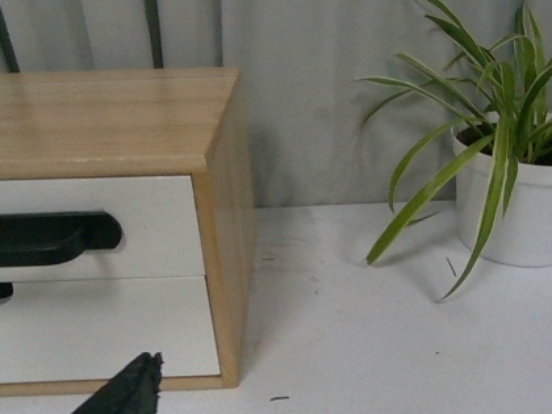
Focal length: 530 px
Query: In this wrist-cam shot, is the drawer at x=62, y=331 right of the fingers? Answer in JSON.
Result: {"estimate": false}
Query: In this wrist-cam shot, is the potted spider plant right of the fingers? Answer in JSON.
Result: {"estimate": true}
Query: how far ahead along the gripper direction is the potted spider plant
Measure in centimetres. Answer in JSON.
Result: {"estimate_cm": 39.2}
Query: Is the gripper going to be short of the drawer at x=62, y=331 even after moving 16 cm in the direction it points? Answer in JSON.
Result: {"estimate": true}
